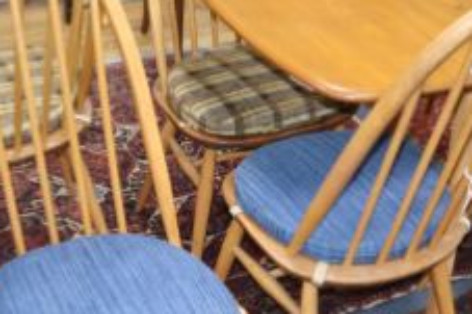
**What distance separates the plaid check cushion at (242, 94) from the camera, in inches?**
Around 95.4 inches

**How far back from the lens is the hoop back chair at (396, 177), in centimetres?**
Around 219.9 centimetres

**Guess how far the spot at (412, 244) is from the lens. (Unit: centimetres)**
Around 205.3 centimetres

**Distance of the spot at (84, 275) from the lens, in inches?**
Around 75.1 inches

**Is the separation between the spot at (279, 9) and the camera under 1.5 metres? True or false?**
False

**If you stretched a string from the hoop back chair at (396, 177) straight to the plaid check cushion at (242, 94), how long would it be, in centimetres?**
Around 41.9 centimetres

